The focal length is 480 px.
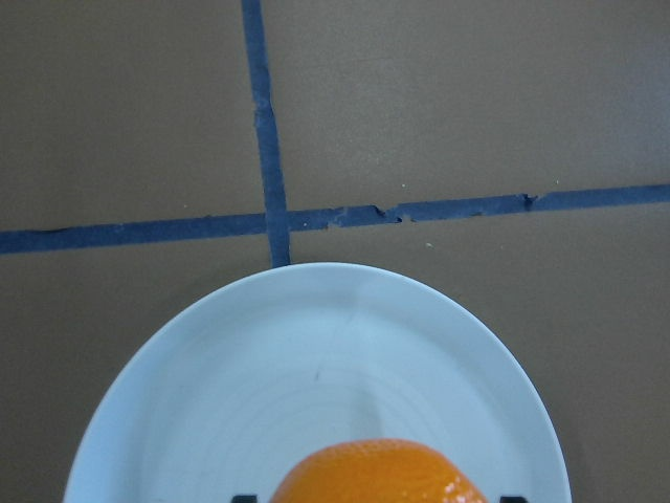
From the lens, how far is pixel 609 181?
0.255 metres

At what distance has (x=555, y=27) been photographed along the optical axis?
0.276m

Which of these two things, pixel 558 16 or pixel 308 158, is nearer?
pixel 308 158

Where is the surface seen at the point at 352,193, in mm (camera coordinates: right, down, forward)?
(8, -27, 231)

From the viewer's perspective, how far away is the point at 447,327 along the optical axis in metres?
0.212

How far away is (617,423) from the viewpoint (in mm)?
222

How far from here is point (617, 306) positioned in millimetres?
237

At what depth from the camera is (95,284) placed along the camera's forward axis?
204 millimetres

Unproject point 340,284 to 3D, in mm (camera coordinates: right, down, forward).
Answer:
(2, 15, 208)

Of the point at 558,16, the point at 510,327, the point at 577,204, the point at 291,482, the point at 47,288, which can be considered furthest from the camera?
the point at 558,16

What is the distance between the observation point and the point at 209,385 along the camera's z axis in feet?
0.644

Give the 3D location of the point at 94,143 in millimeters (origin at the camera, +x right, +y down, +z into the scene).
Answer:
(-109, -48, 218)

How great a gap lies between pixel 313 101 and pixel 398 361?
0.132m

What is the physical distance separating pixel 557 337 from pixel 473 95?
0.426ft

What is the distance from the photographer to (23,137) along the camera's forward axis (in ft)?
0.702

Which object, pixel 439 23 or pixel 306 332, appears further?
pixel 439 23

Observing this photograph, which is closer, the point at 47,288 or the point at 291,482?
the point at 291,482

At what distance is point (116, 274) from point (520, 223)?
0.190 m

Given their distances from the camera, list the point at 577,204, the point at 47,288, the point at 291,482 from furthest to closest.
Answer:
the point at 577,204
the point at 47,288
the point at 291,482

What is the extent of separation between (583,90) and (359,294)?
176 mm

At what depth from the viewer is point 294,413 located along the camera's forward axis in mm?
201

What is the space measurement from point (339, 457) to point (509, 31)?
0.782 ft

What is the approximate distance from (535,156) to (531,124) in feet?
0.062
